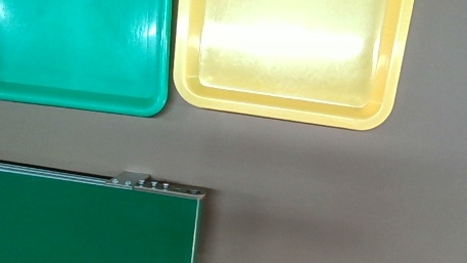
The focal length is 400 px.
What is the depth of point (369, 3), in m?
0.471
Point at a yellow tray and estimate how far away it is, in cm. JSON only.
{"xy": [294, 20], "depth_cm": 47.8}
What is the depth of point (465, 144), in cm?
50.9
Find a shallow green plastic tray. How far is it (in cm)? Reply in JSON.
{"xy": [63, 15], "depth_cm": 48.0}
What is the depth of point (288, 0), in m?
0.472
